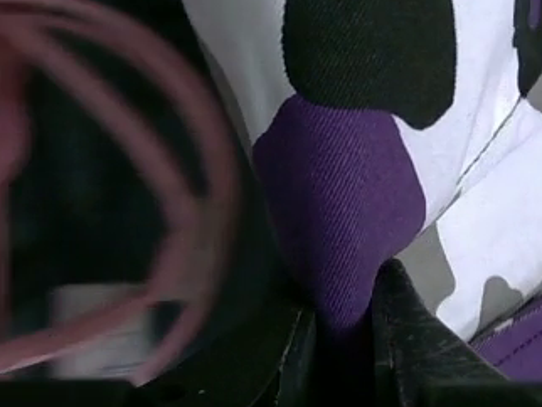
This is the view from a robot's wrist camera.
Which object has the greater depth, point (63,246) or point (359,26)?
point (63,246)
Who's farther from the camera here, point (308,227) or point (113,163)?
point (113,163)
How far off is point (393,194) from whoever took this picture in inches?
5 inches
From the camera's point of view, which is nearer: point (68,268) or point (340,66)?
point (340,66)
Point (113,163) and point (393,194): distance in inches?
10 inches
